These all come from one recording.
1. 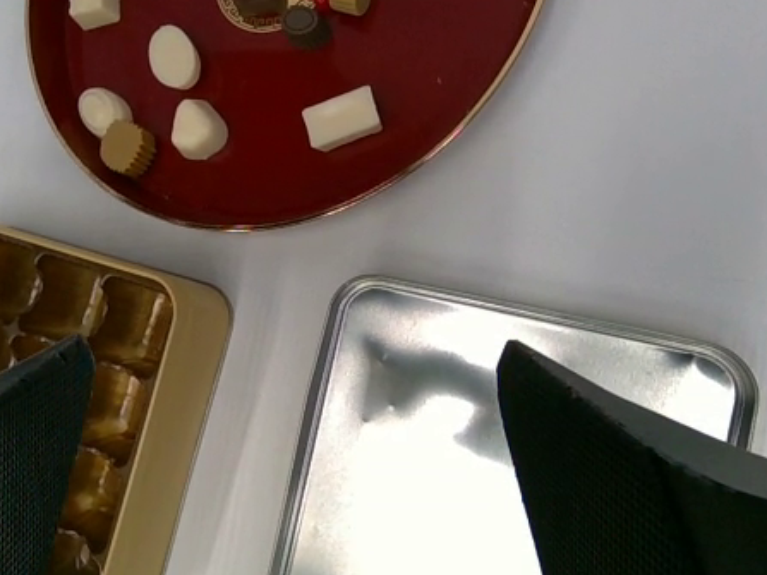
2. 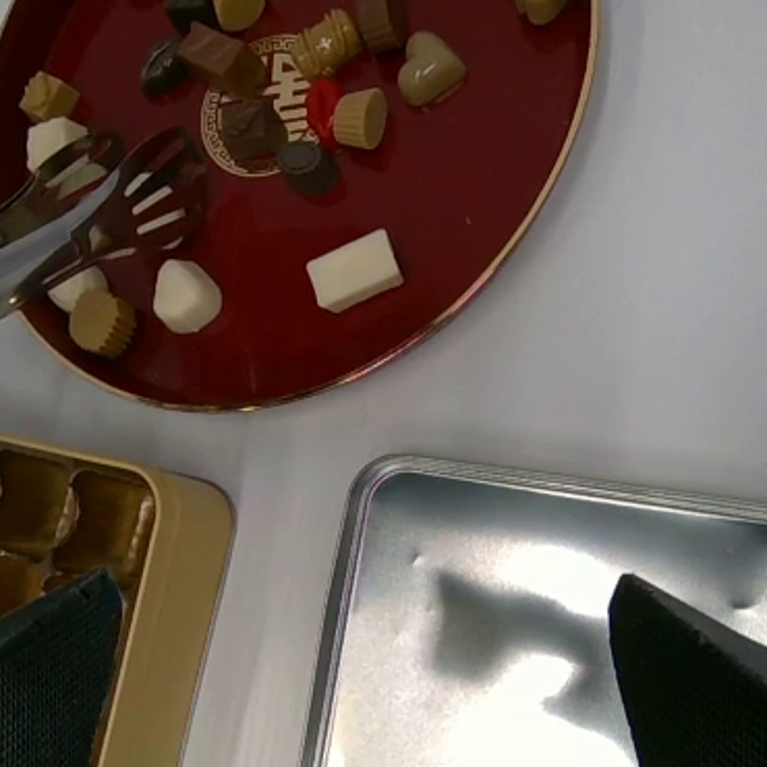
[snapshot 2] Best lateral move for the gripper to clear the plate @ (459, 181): left.
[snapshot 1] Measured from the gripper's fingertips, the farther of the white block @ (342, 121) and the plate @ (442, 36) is the plate.
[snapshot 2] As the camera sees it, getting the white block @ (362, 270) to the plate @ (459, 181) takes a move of 1.6 inches right, 1.6 inches up and 0.3 inches forward.
